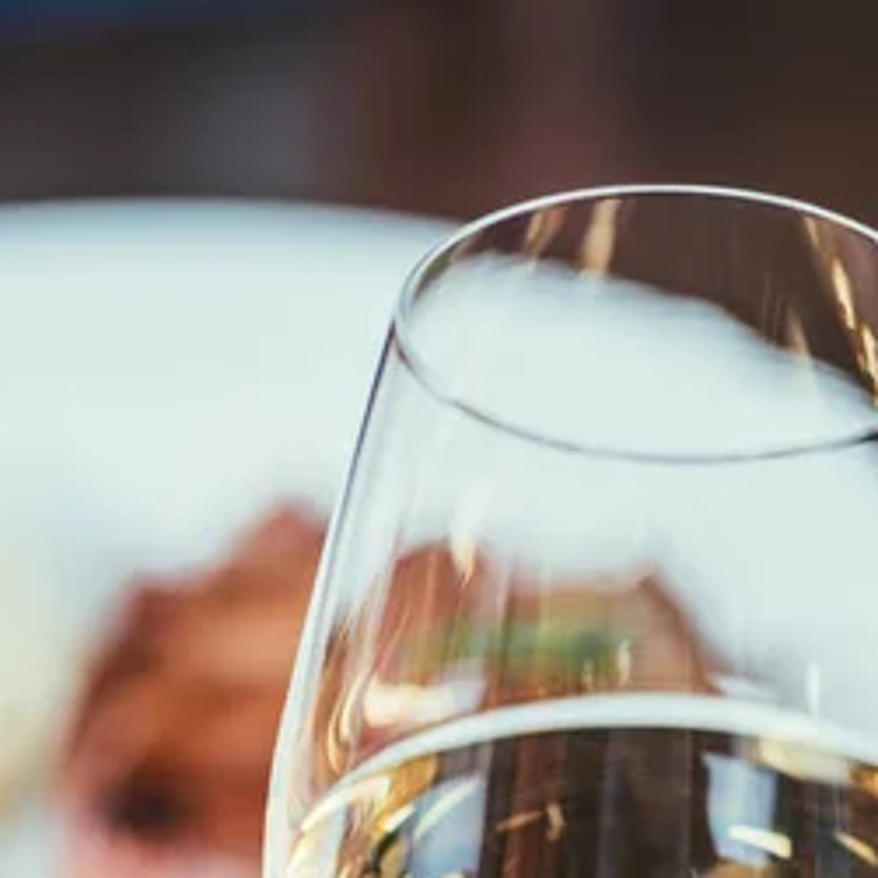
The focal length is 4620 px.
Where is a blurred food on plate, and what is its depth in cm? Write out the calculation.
Location: (232, 704)
Edges: (64, 872), (638, 578)
Span in the image = sqrt((638 - 64)^2 + (872 - 578)^2) = 645 px
Actual span: about 11.3 cm
Distance from the camera = focal length * actual span / span in the image = 4620 * 11.3 / 645 = 80.9 cm
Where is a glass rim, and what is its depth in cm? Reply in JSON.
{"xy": [641, 456], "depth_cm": 47.9}
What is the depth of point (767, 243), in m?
0.54
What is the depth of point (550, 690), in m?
0.53
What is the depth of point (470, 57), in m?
1.03
